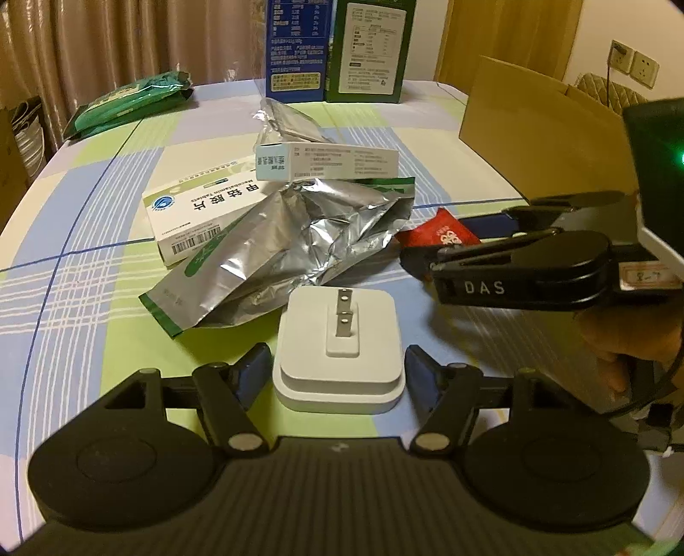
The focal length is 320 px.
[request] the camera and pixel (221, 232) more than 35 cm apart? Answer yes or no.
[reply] No.
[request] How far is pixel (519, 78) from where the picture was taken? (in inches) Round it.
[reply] 10 in.
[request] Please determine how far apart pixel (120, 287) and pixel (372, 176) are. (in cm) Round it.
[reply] My estimate is 21 cm.
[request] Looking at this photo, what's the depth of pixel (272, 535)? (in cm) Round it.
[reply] It's about 4 cm away.
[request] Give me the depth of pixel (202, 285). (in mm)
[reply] 148 mm, roughly.
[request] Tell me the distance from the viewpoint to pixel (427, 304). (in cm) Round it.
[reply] Approximately 20 cm.
